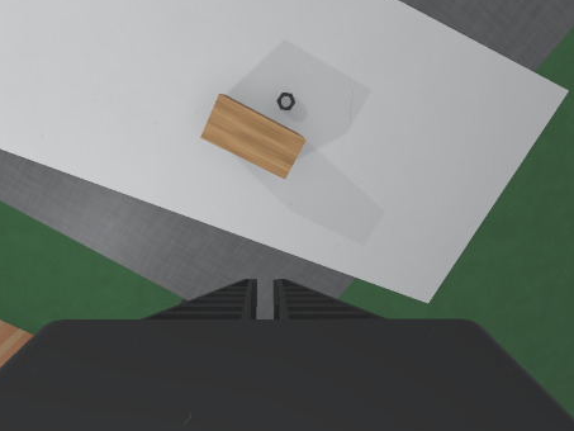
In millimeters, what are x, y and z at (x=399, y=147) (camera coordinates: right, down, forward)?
(143, -87, 419)

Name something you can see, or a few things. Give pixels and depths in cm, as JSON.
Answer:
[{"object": "nut", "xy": [292, 100], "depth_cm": 37.9}, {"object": "block", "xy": [252, 136], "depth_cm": 33.7}]

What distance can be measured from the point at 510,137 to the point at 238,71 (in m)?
0.352

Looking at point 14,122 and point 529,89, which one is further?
point 529,89

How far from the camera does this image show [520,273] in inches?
52.43

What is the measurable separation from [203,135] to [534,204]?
1344 mm

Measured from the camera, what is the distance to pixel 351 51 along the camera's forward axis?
1.235 ft

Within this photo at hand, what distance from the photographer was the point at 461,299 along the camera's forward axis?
135.4cm

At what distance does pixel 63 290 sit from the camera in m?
1.197

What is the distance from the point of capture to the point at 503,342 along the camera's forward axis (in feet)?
4.752

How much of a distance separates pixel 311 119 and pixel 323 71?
0.183 ft

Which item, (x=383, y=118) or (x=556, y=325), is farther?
(x=556, y=325)

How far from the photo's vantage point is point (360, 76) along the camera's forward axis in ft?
1.268

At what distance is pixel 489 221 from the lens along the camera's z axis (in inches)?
48.90

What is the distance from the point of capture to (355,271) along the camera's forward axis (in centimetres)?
47.6

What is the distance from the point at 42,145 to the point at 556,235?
5.301ft

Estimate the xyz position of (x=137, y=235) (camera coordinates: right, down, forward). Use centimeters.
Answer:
(-20.5, 2.7, 43.1)
